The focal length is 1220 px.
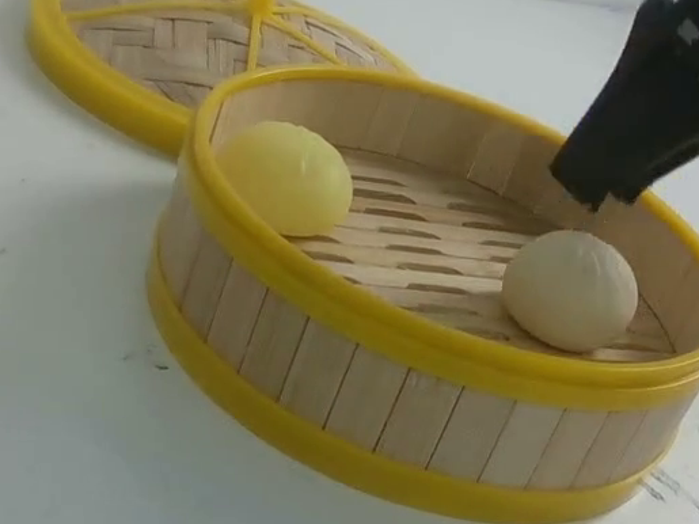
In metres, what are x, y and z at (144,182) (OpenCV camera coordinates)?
(-0.091, -0.035, 0.546)

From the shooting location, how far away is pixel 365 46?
713 millimetres

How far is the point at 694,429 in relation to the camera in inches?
20.32

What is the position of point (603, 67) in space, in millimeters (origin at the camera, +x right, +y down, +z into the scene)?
(190, -145, 940)

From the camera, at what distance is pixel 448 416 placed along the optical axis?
1.286 feet

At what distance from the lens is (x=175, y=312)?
0.442m

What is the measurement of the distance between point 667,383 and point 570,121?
41.3 centimetres

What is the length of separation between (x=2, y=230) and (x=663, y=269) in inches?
10.60

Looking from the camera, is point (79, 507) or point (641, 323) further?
point (641, 323)

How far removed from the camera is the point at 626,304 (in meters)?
0.459

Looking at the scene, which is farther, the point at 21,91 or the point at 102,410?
the point at 21,91

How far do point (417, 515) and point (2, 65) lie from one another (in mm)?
323

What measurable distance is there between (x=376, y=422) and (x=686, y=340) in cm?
14.8

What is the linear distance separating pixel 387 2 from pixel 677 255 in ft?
1.464

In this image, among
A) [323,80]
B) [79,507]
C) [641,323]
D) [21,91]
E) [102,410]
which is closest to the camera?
[79,507]

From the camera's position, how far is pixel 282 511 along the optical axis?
0.388 metres

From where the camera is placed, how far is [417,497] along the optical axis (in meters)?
0.409

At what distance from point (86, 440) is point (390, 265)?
146 mm

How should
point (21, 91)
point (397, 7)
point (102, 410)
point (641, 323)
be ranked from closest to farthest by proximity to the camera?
point (102, 410) → point (641, 323) → point (21, 91) → point (397, 7)

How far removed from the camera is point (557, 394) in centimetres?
38.8

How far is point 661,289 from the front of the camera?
0.514 m

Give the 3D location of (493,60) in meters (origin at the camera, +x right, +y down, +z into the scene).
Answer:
(0.099, -0.139, 0.863)

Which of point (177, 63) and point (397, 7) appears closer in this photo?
point (177, 63)
